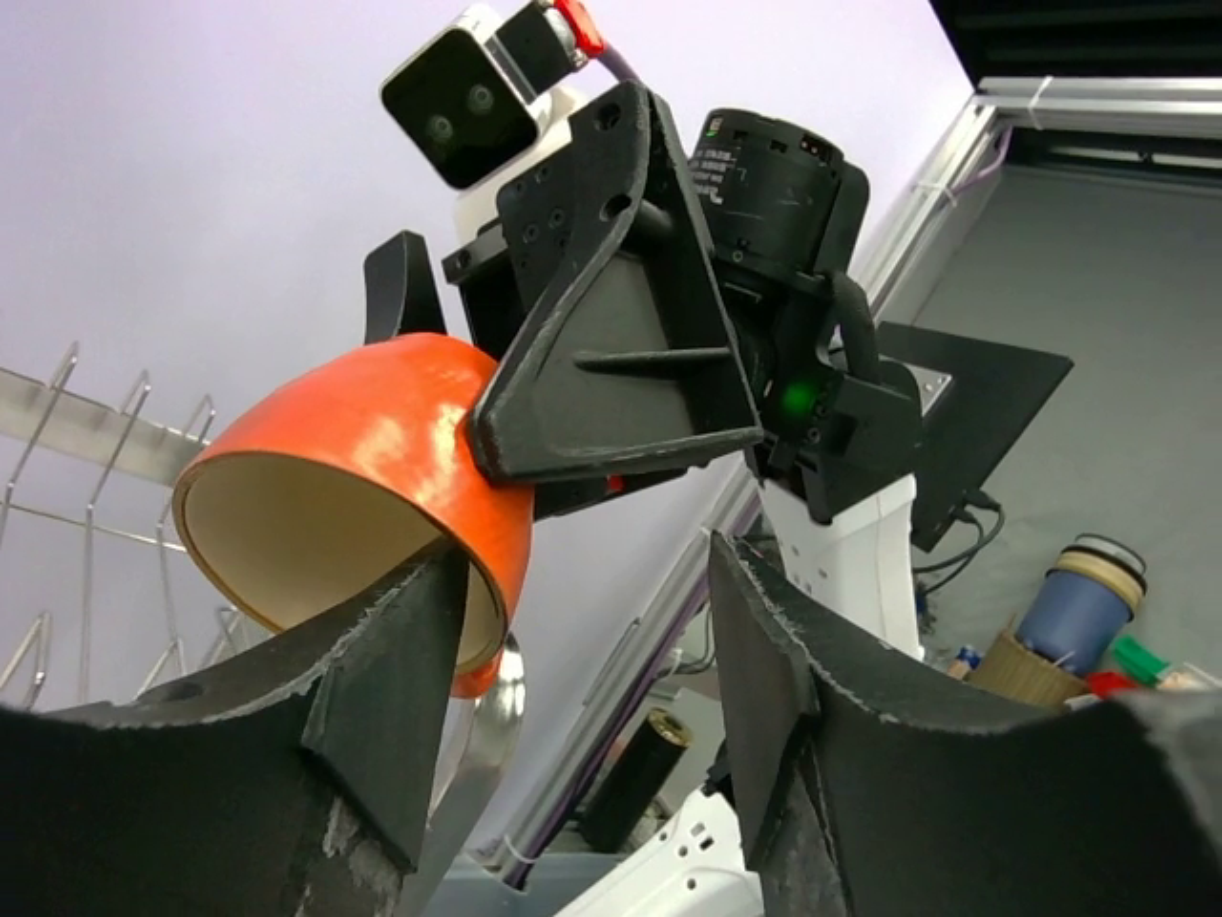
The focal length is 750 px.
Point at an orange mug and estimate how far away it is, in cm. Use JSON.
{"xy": [264, 507], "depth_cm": 13.7}
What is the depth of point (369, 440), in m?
0.118
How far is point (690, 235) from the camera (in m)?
0.189
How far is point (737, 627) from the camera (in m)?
0.111
